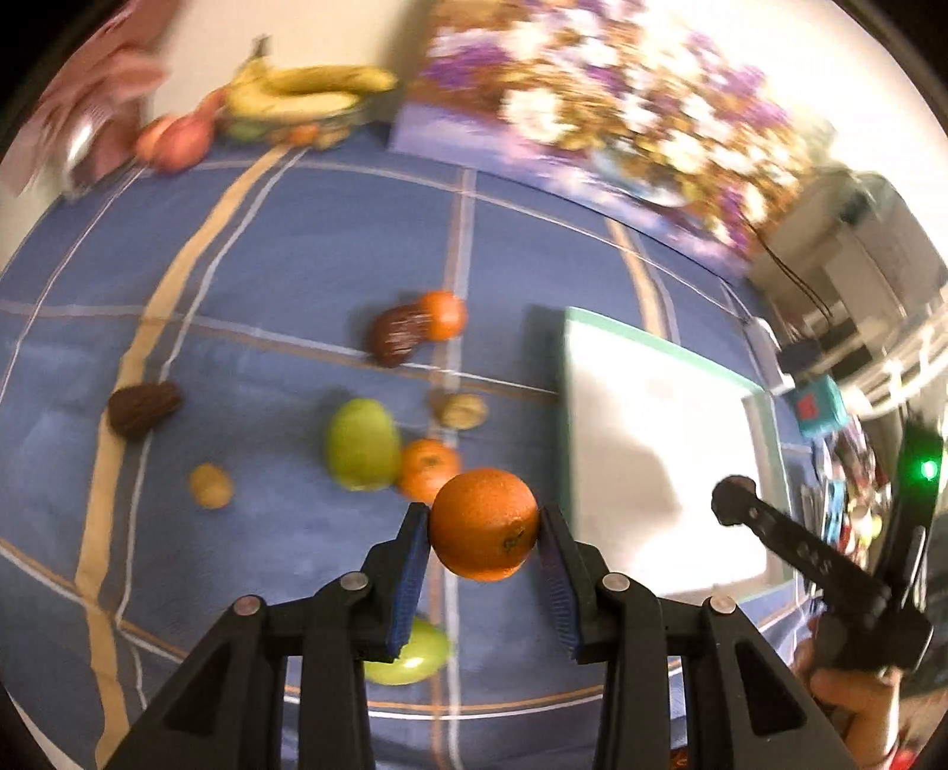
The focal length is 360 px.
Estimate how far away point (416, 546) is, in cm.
9.0
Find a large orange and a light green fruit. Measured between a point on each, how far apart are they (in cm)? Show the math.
Large orange: at (483, 531), depth ≈ 9.9 cm
Light green fruit: at (415, 658), depth ≈ 13.7 cm
Gap in the image plane ≈ 8.4 cm
Depth gap = 13.7 − 9.9 = 3.8 cm
Straight-line distance = √(gap in the image plane² + depth gap²) = √(8.4² + 3.8²) = 9.2 cm
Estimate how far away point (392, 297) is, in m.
0.25
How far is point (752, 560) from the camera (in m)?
0.27
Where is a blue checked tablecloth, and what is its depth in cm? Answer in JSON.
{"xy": [284, 255], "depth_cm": 23.1}
